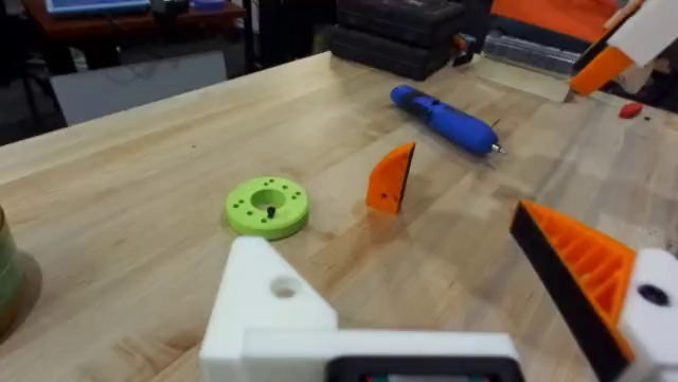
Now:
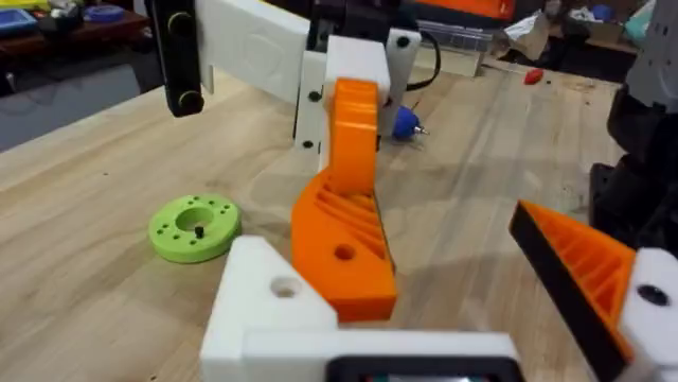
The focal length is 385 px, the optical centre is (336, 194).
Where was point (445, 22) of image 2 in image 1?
[540, 43]
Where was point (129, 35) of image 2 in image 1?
[223, 24]
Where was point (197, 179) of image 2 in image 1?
[274, 164]
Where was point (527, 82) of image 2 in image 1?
[622, 115]
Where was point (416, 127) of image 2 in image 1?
[494, 145]
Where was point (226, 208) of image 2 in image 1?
[297, 194]
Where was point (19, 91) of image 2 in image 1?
[124, 64]
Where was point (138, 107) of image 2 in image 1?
[228, 90]
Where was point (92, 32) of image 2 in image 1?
[195, 17]
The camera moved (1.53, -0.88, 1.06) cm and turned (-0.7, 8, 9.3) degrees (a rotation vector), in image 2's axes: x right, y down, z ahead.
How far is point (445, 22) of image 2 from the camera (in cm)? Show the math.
Match in image 1: (540, 43)
Lens distortion: small
With the camera's turn undone = (540, 43) rotated by (0.7, -8, -9.3) degrees = (451, 21)
Parallax in x = 451 − 445 = 6 px, too small to triangulate
Depth ≈ 78.4 cm
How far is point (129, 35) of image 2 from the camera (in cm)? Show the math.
Match in image 1: (223, 24)
Lens distortion: small
With the camera's turn undone = (223, 24) rotated by (0.7, -8, -9.3) degrees = (132, 35)
Parallax in x = 132 − 129 = 3 px, too small to triangulate
Depth ≈ 145.4 cm
